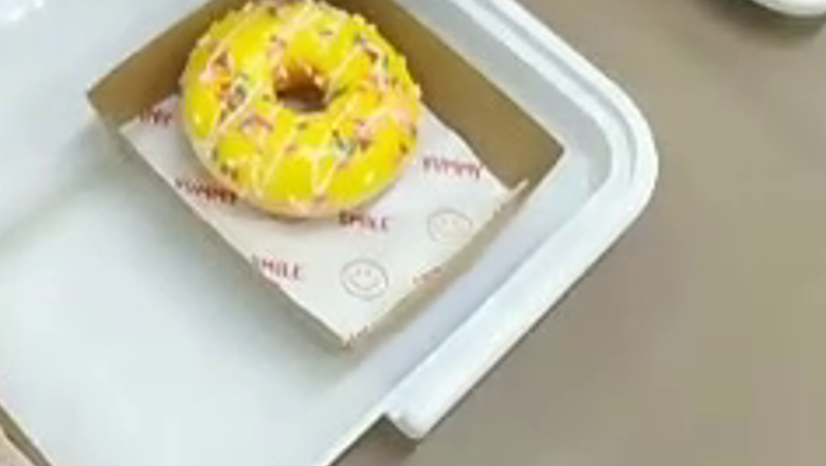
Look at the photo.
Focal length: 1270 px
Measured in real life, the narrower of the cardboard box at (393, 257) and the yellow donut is the yellow donut.
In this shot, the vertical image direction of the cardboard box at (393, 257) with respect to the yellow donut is down.
